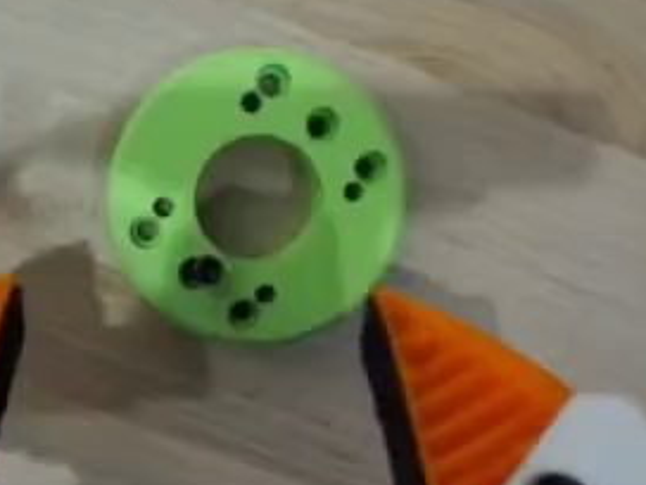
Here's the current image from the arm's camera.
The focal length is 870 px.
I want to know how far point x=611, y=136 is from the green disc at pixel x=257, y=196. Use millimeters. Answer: 113 millimeters
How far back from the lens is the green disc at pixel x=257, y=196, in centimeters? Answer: 27.3 centimeters
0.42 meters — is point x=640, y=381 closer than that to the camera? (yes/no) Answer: yes
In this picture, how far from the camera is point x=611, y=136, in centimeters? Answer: 29.5 centimeters
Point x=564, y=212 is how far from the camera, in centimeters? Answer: 29.4 centimeters
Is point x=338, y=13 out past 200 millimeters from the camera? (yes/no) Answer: yes
